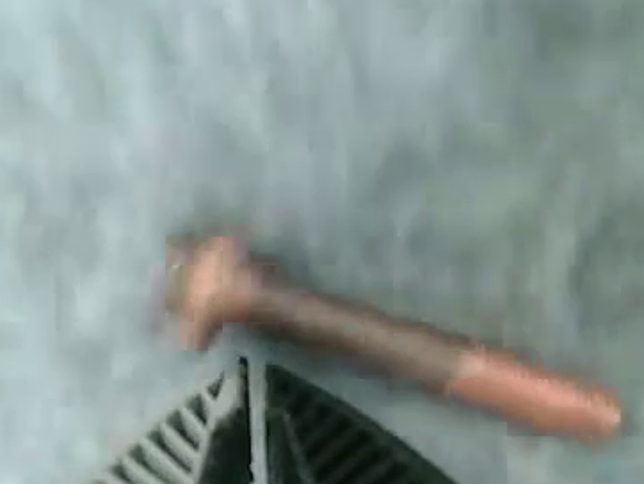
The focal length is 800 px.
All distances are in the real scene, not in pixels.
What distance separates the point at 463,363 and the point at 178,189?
1.96 inches

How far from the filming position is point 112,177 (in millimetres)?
119

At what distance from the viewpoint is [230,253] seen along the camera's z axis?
0.385ft

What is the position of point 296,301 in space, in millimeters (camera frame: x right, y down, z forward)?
(-4, 9, 118)

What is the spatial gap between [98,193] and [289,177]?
0.092 feet

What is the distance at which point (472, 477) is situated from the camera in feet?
0.42

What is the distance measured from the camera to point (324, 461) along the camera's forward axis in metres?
0.10

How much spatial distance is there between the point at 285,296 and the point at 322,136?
0.079ft

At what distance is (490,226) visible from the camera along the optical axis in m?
0.12

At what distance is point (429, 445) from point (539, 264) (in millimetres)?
34

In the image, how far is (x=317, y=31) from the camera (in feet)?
0.37

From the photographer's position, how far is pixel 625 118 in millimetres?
117

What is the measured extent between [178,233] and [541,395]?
0.06 metres

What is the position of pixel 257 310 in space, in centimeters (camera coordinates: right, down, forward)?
(-1.0, 1.0, 11.7)

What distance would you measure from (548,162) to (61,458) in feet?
0.29

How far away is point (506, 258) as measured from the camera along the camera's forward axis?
0.12 m

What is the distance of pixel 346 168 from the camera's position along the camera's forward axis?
4.66 inches

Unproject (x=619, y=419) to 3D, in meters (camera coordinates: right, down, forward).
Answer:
(0.047, 0.028, 0.124)
